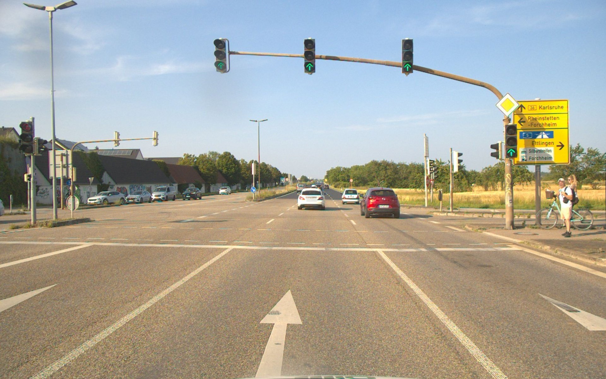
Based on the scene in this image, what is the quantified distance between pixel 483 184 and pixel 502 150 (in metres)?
59.7

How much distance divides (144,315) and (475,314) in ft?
13.7

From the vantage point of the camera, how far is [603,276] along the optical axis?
923 centimetres

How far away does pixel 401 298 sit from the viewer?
7.43m

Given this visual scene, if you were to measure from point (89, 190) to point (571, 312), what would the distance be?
220ft

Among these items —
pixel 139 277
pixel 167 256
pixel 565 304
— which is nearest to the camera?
pixel 565 304

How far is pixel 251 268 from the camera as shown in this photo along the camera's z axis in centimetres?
1009

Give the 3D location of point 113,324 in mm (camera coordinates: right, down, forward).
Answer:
(-2203, 1494, 5785)

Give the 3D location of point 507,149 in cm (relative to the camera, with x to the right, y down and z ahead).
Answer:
(692, -121, 1771)

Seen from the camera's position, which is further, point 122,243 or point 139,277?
point 122,243

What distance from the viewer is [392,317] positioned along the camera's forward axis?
6.27 m

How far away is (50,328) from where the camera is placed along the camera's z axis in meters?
5.58

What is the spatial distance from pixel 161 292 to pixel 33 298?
1.68 meters

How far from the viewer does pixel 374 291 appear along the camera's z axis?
7.92m

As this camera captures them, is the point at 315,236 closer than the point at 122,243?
No

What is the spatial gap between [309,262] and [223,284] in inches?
114

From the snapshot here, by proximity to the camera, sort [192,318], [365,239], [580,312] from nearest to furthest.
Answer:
[192,318] < [580,312] < [365,239]

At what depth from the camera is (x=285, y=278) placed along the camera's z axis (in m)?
8.90

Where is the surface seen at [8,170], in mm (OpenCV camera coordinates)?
(-30907, -1539, 52555)

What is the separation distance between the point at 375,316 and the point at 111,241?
1026 centimetres

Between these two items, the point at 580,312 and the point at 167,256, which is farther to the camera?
the point at 167,256

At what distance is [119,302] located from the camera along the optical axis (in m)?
6.88

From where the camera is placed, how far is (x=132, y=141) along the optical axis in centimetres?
4263
